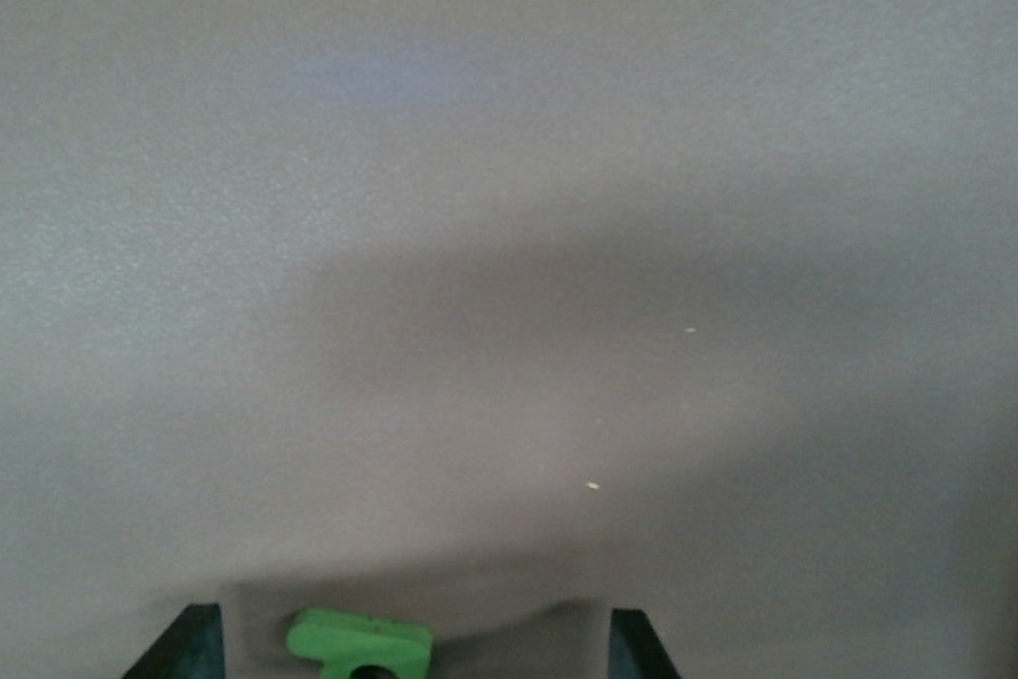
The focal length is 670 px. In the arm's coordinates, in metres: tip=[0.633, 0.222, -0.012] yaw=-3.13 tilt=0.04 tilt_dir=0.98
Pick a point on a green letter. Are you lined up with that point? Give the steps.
Green letter: pixel (367, 667)
Spot straight below the gripper: (422, 625)
Gap right in the image ≈ -0.012 m
Gap up in the image ≈ -0.006 m
Image right, in the arm's axes = (cos(yaw), sin(yaw)) = (cos(-3.13), sin(-3.13)) = (-1.000, -0.012)
Image up, in the arm's axes = (-sin(yaw), cos(yaw)) = (0.012, -1.000)
Move = gap right × image right + gap up × image up = -0.012 × (-1.000, -0.012) + (-0.006) × (0.012, -1.000) = (0.012, 0.006) m
New position = tip + move = (0.633, 0.222) + (0.012, 0.006) = (0.645, 0.228) m
Distance to move = √(0.012² + 0.006²) = 0.013 m
Lined up (within 0.02 m)? 0.013 < 0.02, so yes
